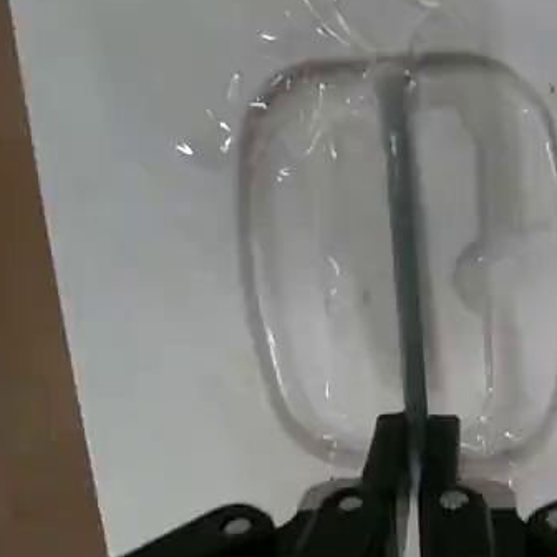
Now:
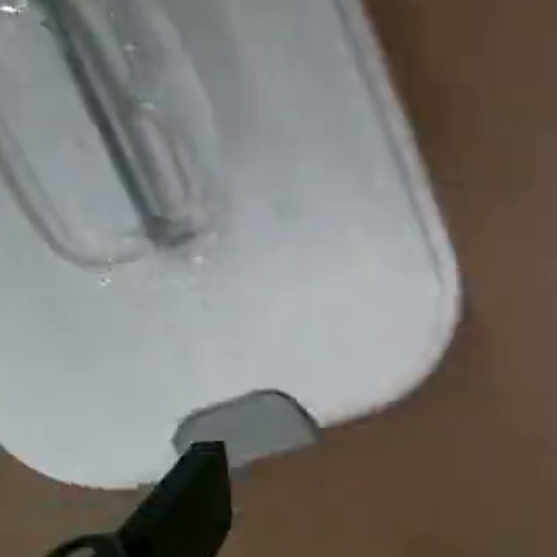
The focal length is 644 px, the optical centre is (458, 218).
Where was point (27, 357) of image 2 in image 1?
hidden
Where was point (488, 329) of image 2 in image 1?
out of view
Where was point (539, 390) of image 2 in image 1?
out of view
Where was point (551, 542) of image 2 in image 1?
out of view
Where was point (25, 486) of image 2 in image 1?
out of view
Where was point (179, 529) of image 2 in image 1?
on the gripper
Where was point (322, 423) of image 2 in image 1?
out of view
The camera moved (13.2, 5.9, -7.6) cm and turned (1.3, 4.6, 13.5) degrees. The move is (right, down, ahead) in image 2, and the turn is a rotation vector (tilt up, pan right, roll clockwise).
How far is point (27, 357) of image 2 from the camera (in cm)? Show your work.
Same point in image 1: hidden, so can't triangulate
Depth ≈ 29.0 cm
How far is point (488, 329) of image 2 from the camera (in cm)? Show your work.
Same point in image 1: out of view, so can't triangulate
Depth ≈ 28.3 cm
